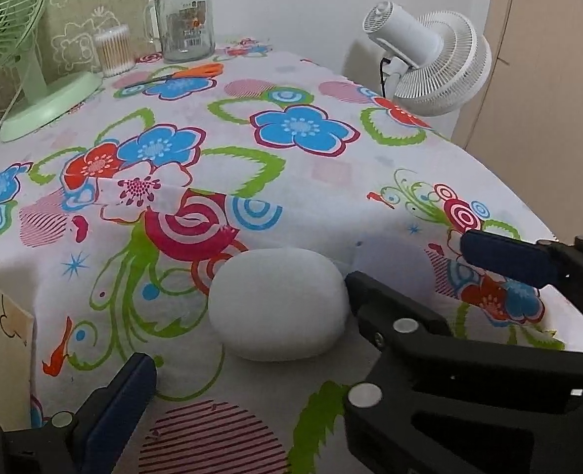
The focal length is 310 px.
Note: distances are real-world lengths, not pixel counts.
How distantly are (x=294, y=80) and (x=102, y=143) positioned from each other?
20.7cm

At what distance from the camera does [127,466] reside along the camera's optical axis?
0.256 feet

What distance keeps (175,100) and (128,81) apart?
13.9 cm

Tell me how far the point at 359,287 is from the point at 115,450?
0.335ft

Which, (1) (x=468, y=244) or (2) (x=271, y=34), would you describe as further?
(2) (x=271, y=34)

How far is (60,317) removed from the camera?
116 mm

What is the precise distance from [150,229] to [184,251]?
1.09 inches

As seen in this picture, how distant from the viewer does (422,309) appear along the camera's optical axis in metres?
0.08

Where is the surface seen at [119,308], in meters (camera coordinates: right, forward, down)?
(-0.080, 0.123, 0.032)

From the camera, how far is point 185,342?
11.5 centimetres

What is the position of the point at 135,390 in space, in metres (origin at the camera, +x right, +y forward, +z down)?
(-0.053, 0.084, 0.051)

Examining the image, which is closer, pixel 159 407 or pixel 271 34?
pixel 159 407

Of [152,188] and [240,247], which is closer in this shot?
[240,247]

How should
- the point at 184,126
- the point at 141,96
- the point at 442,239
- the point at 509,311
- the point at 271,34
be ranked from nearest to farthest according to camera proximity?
1. the point at 509,311
2. the point at 442,239
3. the point at 184,126
4. the point at 141,96
5. the point at 271,34

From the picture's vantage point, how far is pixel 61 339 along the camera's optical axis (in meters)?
0.11

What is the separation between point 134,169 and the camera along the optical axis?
0.19m

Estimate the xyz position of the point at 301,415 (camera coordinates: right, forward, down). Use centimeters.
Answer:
(0.5, 9.9, 6.6)

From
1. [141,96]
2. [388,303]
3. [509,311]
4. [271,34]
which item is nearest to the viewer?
[388,303]

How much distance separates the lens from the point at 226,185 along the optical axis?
18.0 cm

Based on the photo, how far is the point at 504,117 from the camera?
84.1 centimetres

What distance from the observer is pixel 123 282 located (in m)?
0.13

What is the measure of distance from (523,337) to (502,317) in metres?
0.02

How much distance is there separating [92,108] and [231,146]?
218 mm
